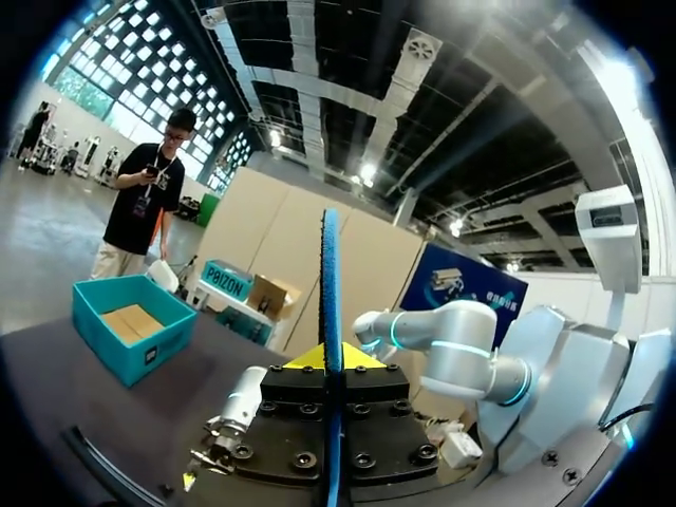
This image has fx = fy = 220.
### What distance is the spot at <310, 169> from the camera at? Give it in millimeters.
7670

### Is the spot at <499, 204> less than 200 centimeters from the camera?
No.

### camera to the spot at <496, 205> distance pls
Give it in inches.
207.4

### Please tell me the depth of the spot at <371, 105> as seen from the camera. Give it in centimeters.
400.2

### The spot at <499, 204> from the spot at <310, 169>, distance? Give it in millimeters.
6508

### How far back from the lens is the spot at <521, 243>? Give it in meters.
5.379

